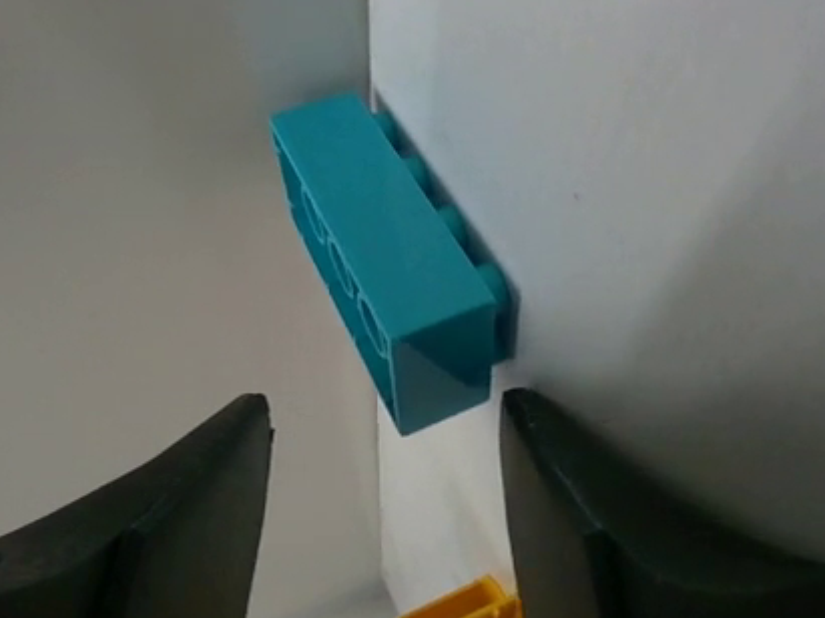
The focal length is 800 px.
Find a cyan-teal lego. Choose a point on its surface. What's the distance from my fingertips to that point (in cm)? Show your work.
Where the fingertips would meet: pixel (385, 403), depth ~ 14.9 cm
Cyan-teal lego: pixel (420, 299), depth ~ 13.1 cm
Forward = object depth - fingertip depth = 13.1 - 14.9 = -1.8 cm
Right of the fingertips ~ 0.6 cm
Down from the fingertips ~ -1.9 cm
Total distance = sqrt(forward**2 + right**2 + down**2) = sqrt((-1.8)**2 + 0.6**2 + (-1.9)**2) = 2.7 cm
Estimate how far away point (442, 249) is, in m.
0.138
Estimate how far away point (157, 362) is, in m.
0.238
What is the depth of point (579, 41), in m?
0.086
